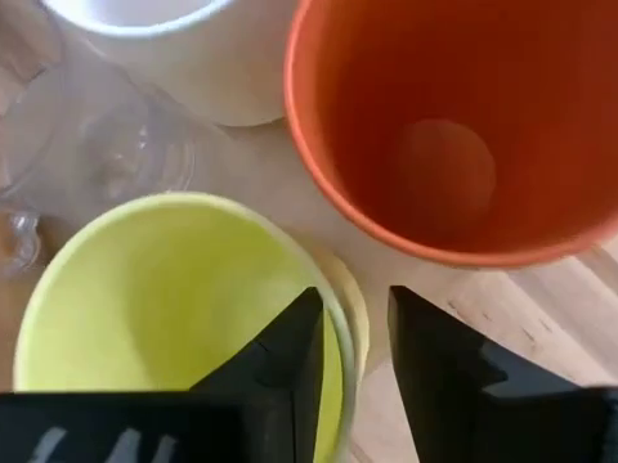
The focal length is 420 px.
measured depth of the white mug located at column 200, row 45 (cm): 11.6
the white mug located at column 200, row 45 left/right of gripper: left
